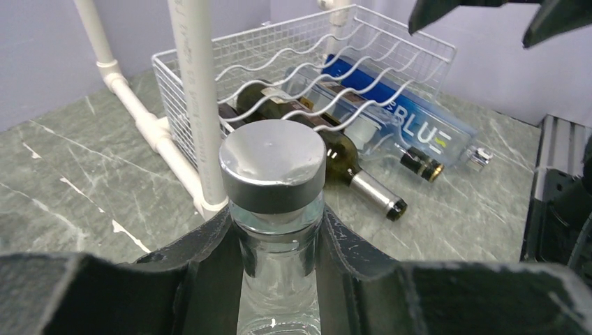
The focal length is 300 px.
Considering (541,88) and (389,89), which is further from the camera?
(541,88)

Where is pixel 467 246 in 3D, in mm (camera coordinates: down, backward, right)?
(98, -378, 217)

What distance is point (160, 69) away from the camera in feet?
1.135

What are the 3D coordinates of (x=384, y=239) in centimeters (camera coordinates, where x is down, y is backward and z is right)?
(8.7, -37.6, 11.1)

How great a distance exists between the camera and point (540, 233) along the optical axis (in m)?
0.392

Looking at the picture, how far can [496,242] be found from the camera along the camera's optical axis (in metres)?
0.385

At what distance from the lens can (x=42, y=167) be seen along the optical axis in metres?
0.415

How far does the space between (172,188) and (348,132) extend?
0.279m

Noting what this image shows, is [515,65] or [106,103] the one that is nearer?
[106,103]

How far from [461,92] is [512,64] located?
4.16 inches

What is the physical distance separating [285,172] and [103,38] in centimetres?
56.3

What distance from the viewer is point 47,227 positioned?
35.2 centimetres

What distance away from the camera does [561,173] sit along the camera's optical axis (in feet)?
1.551

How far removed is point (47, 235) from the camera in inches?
13.59

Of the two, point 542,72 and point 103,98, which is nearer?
point 103,98

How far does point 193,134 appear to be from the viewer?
26.5 centimetres

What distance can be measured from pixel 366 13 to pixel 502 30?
0.271 meters
